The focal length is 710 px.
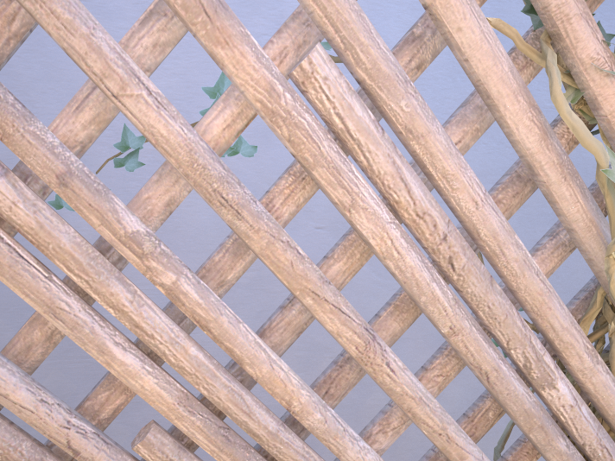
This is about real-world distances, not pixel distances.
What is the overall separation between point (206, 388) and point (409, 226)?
0.77 ft

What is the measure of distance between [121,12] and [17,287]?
1.57 metres

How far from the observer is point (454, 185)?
69 cm

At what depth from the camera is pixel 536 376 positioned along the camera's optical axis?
72cm

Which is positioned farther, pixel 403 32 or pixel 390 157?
pixel 403 32

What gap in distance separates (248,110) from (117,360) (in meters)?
0.24

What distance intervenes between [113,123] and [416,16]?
2.68 feet

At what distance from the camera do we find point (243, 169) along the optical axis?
6.93 ft

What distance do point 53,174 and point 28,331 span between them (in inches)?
5.6

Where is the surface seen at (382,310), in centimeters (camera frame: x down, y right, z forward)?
(8, 8, 76)

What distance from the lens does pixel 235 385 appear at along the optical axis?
643 mm

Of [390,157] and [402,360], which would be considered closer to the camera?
[390,157]

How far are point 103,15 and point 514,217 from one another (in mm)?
1174

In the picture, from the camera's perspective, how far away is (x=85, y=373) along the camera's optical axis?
6.74ft

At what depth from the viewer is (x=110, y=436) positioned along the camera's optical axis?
207 centimetres

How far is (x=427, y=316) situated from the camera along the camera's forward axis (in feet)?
2.31

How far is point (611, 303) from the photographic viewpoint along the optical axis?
781 millimetres

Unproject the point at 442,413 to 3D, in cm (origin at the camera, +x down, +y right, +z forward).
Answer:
(17, 13, 70)

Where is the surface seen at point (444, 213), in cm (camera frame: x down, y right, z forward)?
(-1, 12, 69)

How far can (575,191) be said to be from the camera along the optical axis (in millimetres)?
717

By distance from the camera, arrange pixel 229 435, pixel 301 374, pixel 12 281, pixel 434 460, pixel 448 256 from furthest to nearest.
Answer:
pixel 301 374 > pixel 434 460 > pixel 448 256 > pixel 229 435 > pixel 12 281

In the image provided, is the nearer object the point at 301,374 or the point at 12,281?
the point at 12,281

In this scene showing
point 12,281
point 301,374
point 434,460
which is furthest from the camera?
point 301,374
